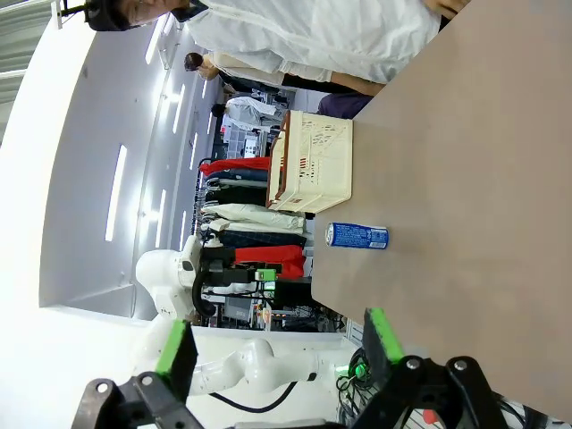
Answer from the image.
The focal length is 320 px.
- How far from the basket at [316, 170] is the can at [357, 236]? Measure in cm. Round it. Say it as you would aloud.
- Thirty centimetres.
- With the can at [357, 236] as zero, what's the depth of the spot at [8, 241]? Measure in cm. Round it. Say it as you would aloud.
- One hundred seven centimetres.
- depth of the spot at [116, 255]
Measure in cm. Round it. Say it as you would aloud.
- Three hundred fifty-eight centimetres.
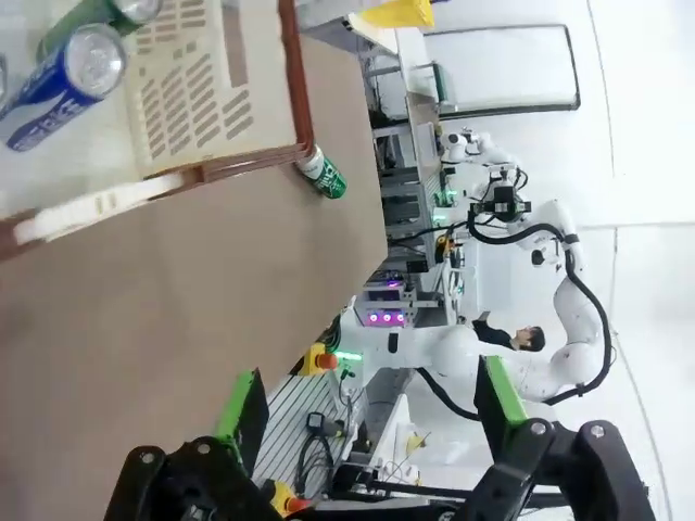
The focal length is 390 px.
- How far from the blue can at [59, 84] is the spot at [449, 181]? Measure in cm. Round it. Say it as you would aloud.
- Three hundred thirty-three centimetres.
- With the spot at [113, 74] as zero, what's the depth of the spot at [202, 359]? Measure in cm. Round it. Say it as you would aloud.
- Twenty-six centimetres.
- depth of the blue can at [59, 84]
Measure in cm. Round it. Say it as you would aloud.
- Seventeen centimetres.
